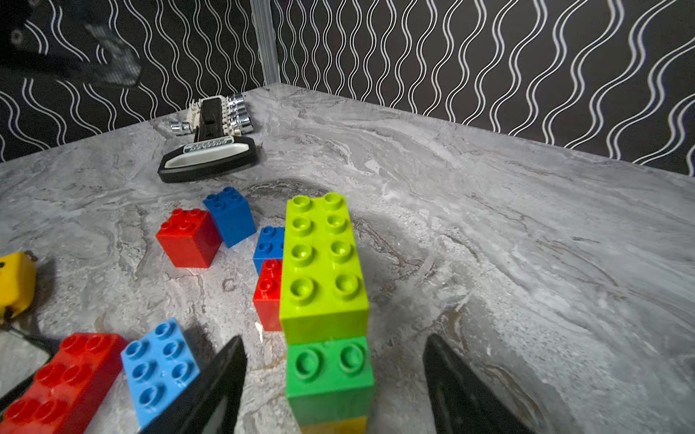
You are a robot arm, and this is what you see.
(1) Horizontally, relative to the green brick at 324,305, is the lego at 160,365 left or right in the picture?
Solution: Left
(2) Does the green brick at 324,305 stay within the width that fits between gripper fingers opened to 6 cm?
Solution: Yes
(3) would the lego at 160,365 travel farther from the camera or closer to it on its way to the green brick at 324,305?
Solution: Closer
